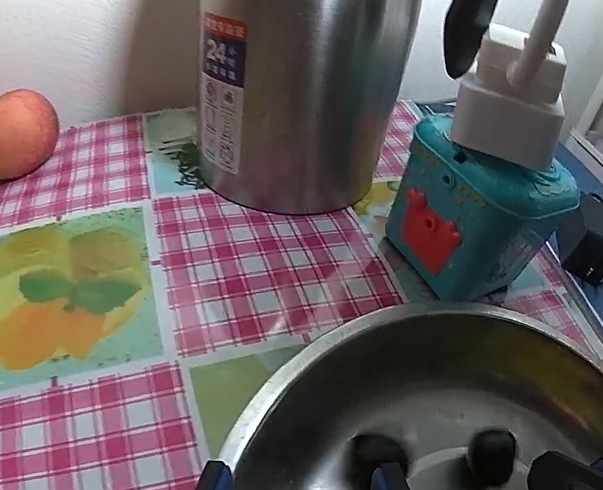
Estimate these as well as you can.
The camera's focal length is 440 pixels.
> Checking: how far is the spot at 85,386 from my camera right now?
Depth: 18 centimetres.
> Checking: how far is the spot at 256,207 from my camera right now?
Depth: 28 centimetres.
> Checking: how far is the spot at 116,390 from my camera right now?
Depth: 18 centimetres.
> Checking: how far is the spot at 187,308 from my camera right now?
Depth: 21 centimetres.
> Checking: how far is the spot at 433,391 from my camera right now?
Depth: 19 centimetres.
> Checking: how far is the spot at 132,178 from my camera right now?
Depth: 29 centimetres.
